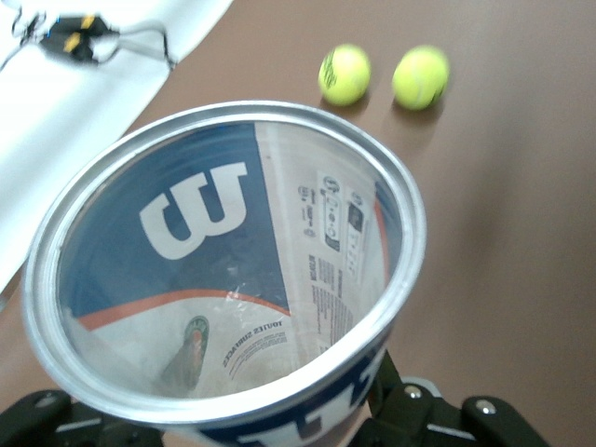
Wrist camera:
the ball can seen at (223, 270) range from camera: 16 cm
distance camera to the surface at (554, 401): 31 cm
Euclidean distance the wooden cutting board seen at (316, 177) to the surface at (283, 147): not found
